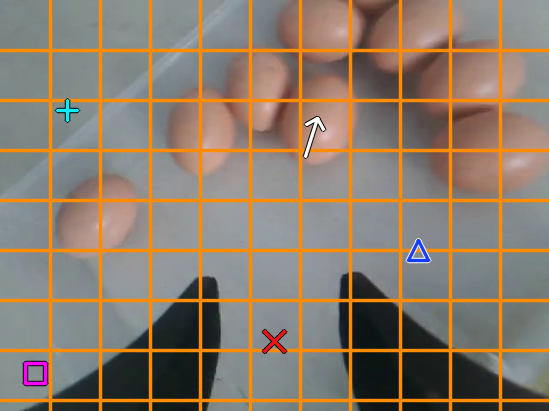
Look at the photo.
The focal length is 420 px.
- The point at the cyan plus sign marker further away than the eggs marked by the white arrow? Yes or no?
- yes
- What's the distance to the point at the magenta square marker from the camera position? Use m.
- 0.286 m
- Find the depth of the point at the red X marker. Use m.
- 0.255 m
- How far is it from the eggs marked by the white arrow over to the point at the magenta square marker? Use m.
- 0.251 m
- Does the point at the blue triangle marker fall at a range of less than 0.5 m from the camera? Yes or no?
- yes
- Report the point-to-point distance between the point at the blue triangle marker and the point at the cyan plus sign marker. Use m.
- 0.282 m
